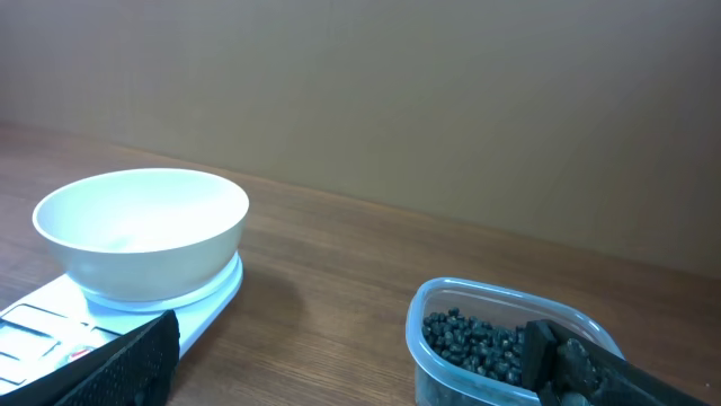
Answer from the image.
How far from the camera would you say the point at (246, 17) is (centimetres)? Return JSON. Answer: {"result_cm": 57.6}
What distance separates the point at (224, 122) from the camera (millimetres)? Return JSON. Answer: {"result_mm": 657}
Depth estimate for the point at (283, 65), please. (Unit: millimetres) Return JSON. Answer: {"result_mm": 592}
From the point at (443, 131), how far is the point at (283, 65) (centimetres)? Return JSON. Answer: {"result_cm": 27.8}
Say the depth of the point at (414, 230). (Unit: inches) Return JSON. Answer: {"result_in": 22.5}
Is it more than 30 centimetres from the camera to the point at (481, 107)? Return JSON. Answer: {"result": true}
